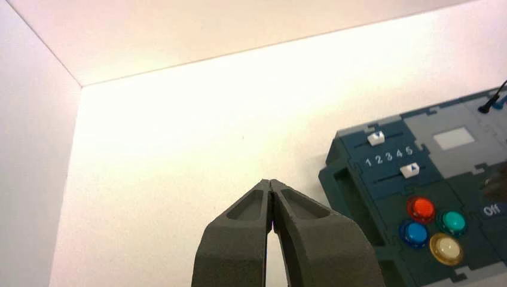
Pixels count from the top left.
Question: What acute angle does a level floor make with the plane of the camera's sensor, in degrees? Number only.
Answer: 31

